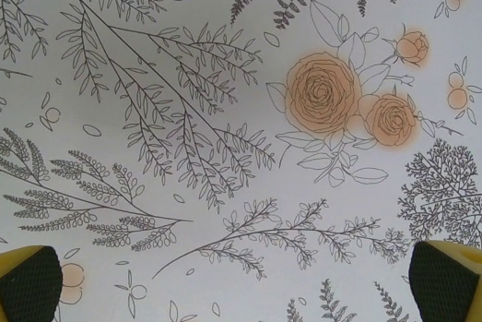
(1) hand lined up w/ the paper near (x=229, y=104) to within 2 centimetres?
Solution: Yes
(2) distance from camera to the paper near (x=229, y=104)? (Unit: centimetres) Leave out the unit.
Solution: 16.4
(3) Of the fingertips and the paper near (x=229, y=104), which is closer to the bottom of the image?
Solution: The fingertips
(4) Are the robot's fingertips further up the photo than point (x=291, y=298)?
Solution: Yes
